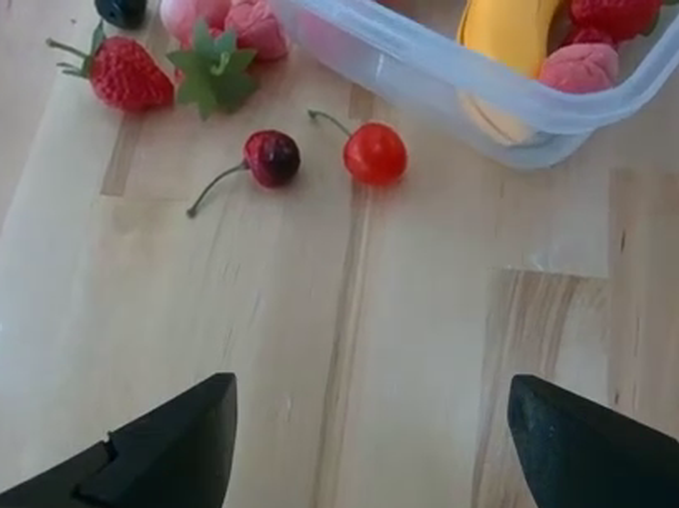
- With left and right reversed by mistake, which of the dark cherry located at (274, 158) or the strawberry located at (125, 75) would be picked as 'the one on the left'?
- The dark cherry.
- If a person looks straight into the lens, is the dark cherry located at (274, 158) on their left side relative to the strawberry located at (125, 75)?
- Yes.
